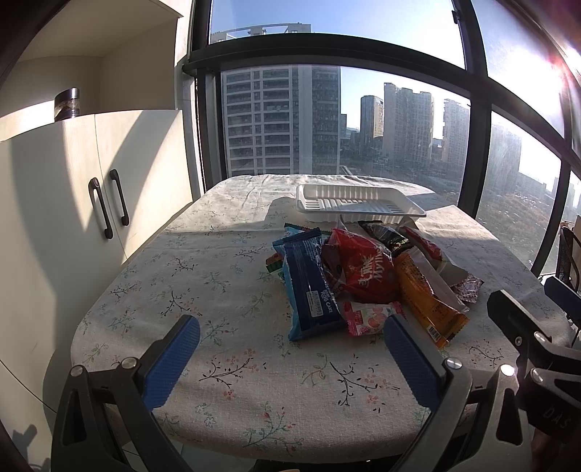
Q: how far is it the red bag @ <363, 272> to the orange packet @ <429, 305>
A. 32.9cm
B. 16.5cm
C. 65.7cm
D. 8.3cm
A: D
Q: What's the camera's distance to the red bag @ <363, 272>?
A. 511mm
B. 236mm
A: B
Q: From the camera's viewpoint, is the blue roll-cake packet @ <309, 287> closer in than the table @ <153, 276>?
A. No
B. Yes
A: B
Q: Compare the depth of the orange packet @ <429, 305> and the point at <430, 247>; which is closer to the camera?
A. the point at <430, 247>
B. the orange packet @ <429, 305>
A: B
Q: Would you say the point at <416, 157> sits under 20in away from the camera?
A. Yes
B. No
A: B
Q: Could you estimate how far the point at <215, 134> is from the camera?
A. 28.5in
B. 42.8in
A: A
